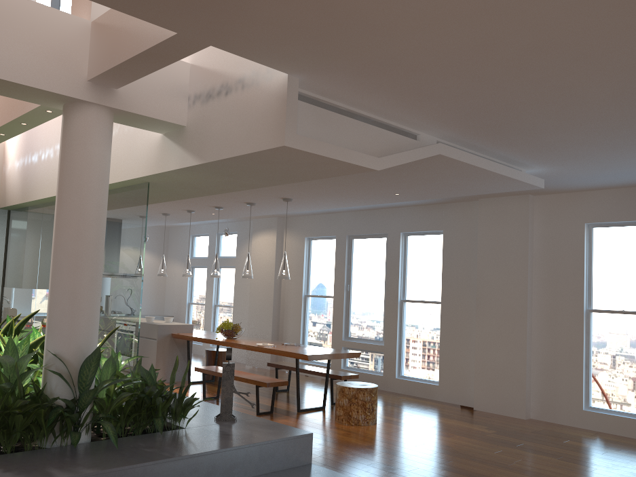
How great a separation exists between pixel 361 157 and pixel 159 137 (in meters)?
1.67

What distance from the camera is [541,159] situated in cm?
556

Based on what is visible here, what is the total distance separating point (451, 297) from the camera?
8195 millimetres

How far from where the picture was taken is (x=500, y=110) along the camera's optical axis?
420 centimetres

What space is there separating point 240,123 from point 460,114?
1568mm

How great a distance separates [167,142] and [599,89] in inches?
118

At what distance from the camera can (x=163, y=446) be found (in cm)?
381

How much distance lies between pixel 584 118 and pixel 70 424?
400 centimetres

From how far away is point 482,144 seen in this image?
513cm

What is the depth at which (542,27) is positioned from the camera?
290 cm

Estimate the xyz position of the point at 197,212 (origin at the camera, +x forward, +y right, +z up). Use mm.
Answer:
(9167, -1845, 394)

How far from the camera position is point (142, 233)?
5065 mm

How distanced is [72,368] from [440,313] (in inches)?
222

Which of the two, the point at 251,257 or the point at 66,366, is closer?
the point at 66,366

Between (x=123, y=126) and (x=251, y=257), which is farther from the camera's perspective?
(x=251, y=257)

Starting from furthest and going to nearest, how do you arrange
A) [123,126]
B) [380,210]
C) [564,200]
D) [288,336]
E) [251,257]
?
1. [251,257]
2. [288,336]
3. [380,210]
4. [564,200]
5. [123,126]

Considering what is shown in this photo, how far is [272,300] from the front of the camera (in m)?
10.7

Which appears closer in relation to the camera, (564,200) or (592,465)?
(592,465)

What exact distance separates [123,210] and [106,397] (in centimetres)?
193

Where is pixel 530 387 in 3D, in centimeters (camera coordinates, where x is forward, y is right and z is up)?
(727, 256, -180)

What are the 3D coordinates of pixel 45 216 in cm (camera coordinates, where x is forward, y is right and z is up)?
(672, -307, 24)

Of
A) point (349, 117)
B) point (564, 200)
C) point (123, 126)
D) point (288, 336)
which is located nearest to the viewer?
point (349, 117)

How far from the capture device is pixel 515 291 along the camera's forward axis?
741cm
